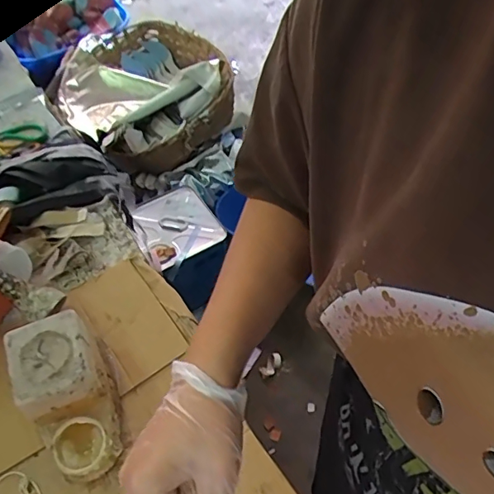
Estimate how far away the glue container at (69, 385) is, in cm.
68.4
